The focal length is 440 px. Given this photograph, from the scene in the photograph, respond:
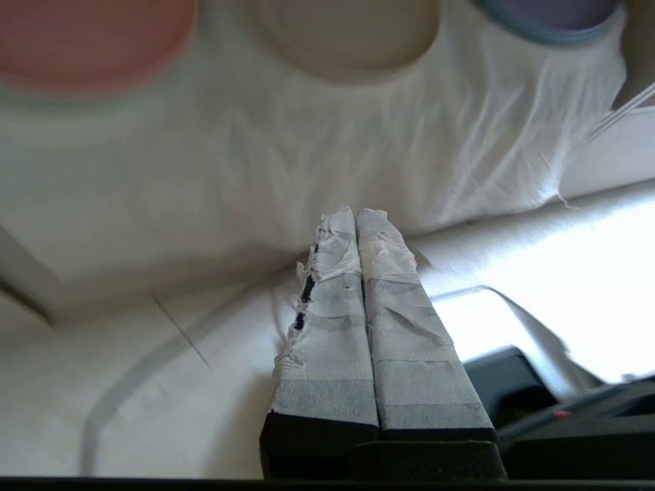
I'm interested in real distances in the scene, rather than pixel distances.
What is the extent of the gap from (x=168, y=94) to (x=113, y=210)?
4.70 inches

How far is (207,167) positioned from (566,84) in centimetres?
43.9

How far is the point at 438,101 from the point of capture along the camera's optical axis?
18.45 inches

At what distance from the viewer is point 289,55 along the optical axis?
41.5 centimetres

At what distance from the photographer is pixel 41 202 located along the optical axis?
36.0 cm

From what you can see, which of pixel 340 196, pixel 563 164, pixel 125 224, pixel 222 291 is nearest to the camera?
pixel 125 224

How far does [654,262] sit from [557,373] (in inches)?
25.69

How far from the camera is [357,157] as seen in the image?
1.560ft

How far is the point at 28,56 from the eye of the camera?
13.17 inches

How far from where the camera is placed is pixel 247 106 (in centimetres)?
39.7

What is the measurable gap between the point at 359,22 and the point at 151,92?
223 mm

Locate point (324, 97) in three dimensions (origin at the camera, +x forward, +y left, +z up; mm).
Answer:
(417, 3, 139)

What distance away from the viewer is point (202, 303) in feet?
2.57

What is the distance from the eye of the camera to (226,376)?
0.75 metres

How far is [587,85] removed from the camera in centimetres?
55.8

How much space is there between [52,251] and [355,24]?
37.7 centimetres

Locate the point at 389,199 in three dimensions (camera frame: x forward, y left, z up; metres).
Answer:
(0.563, -0.078, 0.058)

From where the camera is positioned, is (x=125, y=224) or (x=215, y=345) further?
(x=215, y=345)

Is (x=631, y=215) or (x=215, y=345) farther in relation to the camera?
(x=631, y=215)

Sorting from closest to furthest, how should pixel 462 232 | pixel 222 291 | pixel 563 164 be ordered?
pixel 563 164
pixel 222 291
pixel 462 232

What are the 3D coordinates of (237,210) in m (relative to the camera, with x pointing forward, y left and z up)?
(0.475, 0.097, 0.038)

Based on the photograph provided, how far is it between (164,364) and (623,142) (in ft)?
2.83

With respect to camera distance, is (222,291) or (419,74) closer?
(419,74)
